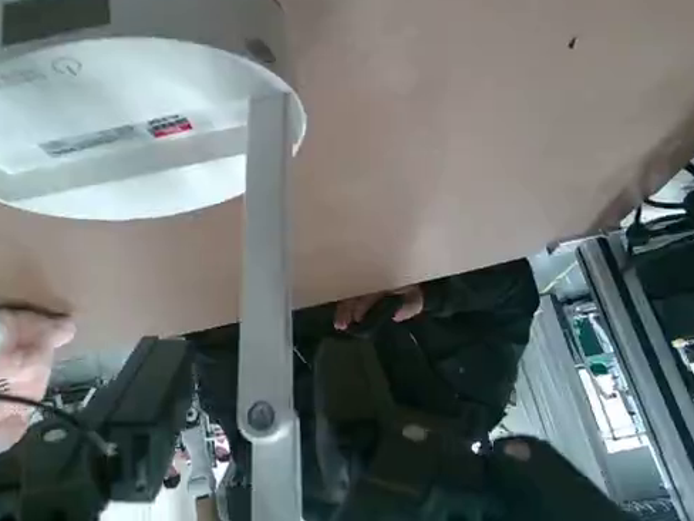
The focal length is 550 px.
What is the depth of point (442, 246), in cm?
52.4
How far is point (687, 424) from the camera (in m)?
0.51
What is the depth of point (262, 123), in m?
0.17
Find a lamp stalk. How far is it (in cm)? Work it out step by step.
Position in the image: (268, 265)
Opposite edges: (240, 308), (291, 307)
Size in the image = √((291 - 240)² + (308 - 307)²) = 51 px
True size ≈ 1.3 cm
Depth = focal length × true size / size in the image = 550 × 1.3 / 51 = 14.0 cm
